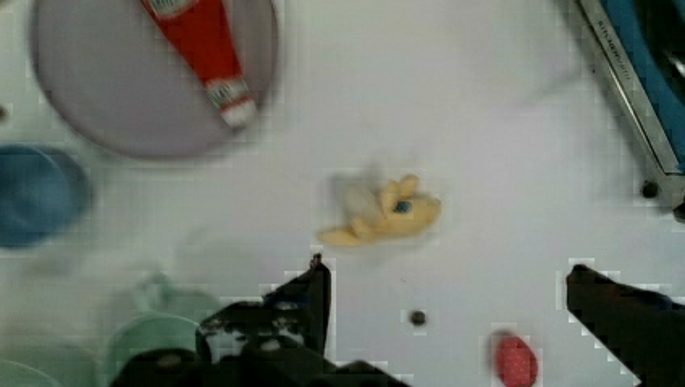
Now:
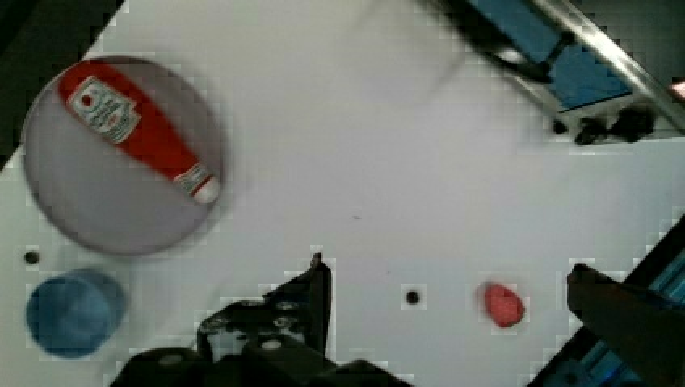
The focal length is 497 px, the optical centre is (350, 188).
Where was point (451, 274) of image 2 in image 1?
[368, 323]
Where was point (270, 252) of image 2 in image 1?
[174, 223]
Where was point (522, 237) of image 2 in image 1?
[465, 312]
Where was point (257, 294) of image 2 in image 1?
[142, 264]
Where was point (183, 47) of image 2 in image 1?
out of view
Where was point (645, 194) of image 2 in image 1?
hidden
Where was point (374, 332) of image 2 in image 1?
hidden
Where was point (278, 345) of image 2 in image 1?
on the gripper
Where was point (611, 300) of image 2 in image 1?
on the gripper
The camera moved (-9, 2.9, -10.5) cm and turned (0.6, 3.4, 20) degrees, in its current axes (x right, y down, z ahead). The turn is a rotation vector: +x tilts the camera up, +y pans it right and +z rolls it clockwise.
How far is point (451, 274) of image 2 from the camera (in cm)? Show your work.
Same point in image 1: (368, 323)
Lens distortion: small
With the camera's turn undone = (368, 323) rotated by (-0.6, -3.4, -20) degrees = (385, 319)
Parallax in x = 385 - 451 = -66 px
Pixels from centre = 385 - 350 = 35 px
Depth = (focal length * move right - pixels from centre * move ahead) / parallax = (497 * (-9) - 35 * (-10.5)) / (-66) = (-4473 - (-367.5)) / (-66) = -4105.5 / (-66) = 62.2 cm
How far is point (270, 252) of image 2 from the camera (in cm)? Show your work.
Same point in image 1: (174, 223)
Lens distortion: small
With the camera's turn undone = (174, 223) rotated by (-0.6, -3.4, -20) degrees = (165, 294)
Parallax in x = 165 - 270 = -105 px
Pixels from centre = 165 - 350 = -185 px
Depth = (focal length * move right - pixels from centre * move ahead) / parallax = (497 * (-9) - (-185) * (-10.5)) / (-105) = (-4473 - 1942.5) / (-105) = -6415.5 / (-105) = 61.1 cm
